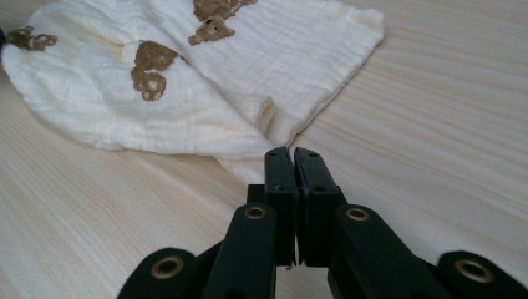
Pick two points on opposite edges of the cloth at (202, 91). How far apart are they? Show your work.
Real span ≈ 22.8 cm
Endpoints: (18, 91), (339, 91)
Apparent span = 339 − 18 = 321 px
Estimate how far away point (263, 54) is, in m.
0.197
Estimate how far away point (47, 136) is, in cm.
18.1
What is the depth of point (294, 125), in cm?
16.2
